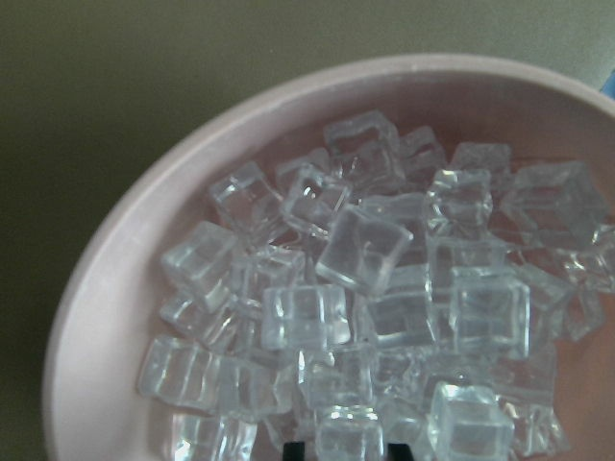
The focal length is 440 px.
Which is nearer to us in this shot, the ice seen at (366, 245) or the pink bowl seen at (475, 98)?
That would be the pink bowl.
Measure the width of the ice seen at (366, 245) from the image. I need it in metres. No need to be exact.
About 0.02 metres.
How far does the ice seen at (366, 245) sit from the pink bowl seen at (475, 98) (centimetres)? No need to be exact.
It comes to 5 centimetres.
